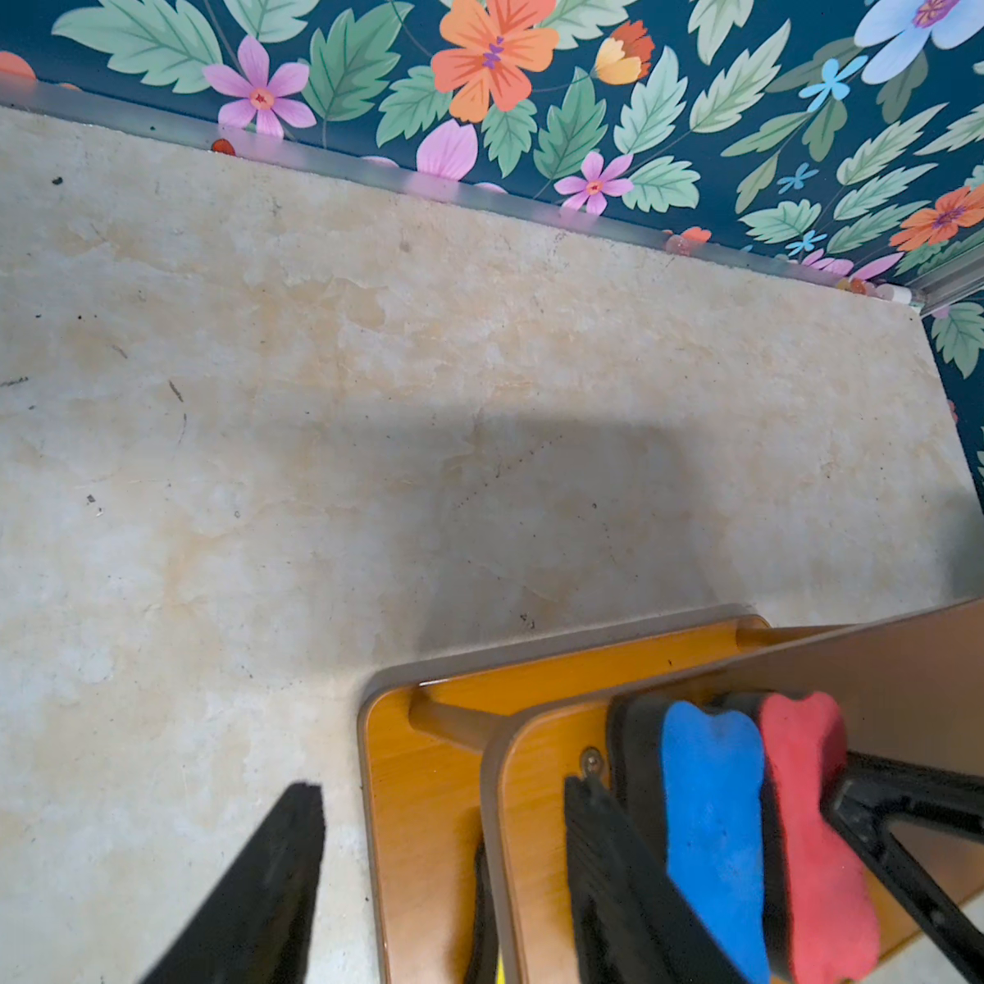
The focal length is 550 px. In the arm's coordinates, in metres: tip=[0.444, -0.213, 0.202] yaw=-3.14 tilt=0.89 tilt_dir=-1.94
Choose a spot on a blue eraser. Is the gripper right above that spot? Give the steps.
Blue eraser: pixel (709, 808)
Where the gripper would land: (289, 740)
Offset right in the image ≈ 0.084 m
Offset up in the image ≈ -0.010 m
Image right, in the arm's axes = (cos(yaw), sin(yaw)) = (cos(-3.14), sin(-3.14)) = (-1.000, -0.002)
Image up, in the arm's axes = (-sin(yaw), cos(yaw)) = (0.002, -1.000)
Move = offset right × image right + offset up × image up = 0.084 × (-1.000, -0.002) + (-0.010) × (0.002, -1.000) = (-0.084, 0.010) m
New position = tip + move = (0.444, -0.213) + (-0.084, 0.010) = (0.360, -0.203) m
Distance to move = √((-0.084)² + 0.010²) = 0.085 m
Lined up (within 0.02 m)? 0.085 ≥ 0.02, so no
